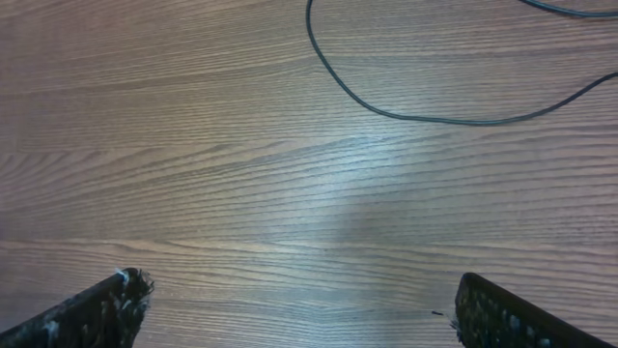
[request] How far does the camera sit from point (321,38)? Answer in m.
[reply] Estimated at 0.377 m.
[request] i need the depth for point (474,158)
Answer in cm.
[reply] Close to 33.7 cm.
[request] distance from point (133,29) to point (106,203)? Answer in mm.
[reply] That's roughly 239 mm.
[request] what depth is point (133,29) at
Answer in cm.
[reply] Around 42.5 cm.
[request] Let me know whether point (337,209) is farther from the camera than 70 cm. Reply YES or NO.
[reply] NO
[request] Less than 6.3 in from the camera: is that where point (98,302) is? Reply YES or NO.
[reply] YES
